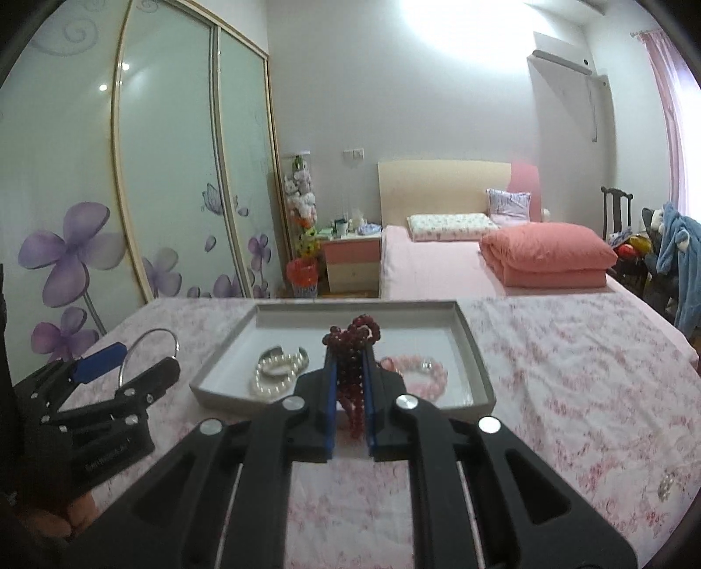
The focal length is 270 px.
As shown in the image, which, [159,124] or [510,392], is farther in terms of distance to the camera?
[159,124]

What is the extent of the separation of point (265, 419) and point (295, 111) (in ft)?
8.318

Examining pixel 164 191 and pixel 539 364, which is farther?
pixel 164 191

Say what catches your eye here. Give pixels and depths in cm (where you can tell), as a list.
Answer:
- tray (471, 346): 30.0 cm
- dark red bead string (351, 350)

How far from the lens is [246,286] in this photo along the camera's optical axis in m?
1.745

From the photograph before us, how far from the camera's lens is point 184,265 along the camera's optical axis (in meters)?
1.173

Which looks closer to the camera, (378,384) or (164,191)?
(378,384)

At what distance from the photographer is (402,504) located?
159mm

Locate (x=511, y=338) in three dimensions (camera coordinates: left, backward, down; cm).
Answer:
(-23.5, -33.4, 7.5)

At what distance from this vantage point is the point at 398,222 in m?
2.203

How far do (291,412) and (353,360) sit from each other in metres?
0.052

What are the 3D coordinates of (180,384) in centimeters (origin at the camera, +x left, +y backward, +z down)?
(23.7, -30.5, 13.8)

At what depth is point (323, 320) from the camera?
0.421 metres

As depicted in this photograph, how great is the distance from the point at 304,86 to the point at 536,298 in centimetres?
244.2

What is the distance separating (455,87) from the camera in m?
1.714

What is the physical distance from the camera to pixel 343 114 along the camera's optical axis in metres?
1.965

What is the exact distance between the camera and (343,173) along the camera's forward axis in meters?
2.175

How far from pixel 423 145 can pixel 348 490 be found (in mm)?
2338
